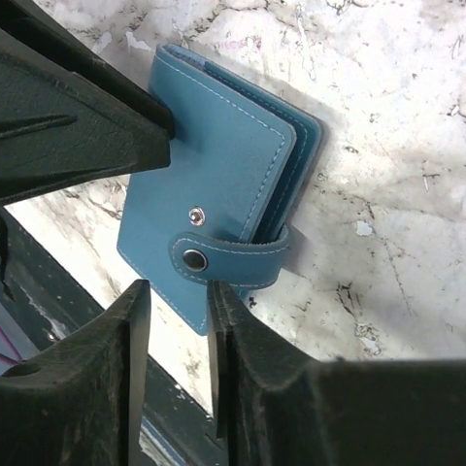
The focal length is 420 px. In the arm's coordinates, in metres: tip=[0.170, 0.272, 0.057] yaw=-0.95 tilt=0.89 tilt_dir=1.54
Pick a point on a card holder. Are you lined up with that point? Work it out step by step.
Card holder: pixel (203, 230)
Spot straight below the gripper: (257, 249)
Offset right in the image ≈ -0.013 m
Offset up in the image ≈ 0.011 m
Image right, in the arm's axes = (cos(yaw), sin(yaw)) = (cos(-0.95), sin(-0.95)) = (0.582, -0.813)
Image up, in the arm's axes = (-sin(yaw), cos(yaw)) = (0.813, 0.582)
Move = offset right × image right + offset up × image up = -0.013 × (0.582, -0.813) + 0.011 × (0.813, 0.582) = (0.001, 0.017) m
Goal = tip + move = (0.170, 0.272) + (0.001, 0.017) = (0.171, 0.289) m
Distance to move = √(0.001² + 0.017²) = 0.017 m
Lined up (within 0.02 m)? 0.017 < 0.02, so yes
